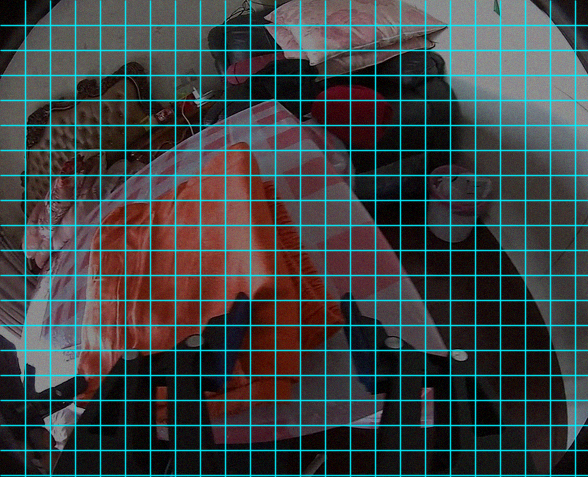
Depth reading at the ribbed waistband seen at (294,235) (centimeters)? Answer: 15.1 cm.
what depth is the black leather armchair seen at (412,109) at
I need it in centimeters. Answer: 55.2 cm.
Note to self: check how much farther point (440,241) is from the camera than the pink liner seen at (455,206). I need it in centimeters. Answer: 17.4 cm.
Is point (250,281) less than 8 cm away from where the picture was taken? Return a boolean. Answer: False
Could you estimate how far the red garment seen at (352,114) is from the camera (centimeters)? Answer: 50.0 cm.
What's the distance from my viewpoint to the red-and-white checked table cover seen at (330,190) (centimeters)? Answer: 20.2 cm.
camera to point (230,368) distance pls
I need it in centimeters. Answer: 7.3 cm.
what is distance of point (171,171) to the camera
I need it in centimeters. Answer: 37.2 cm.
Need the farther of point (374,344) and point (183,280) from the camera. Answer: Point (183,280).
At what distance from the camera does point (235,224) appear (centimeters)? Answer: 14.8 cm.
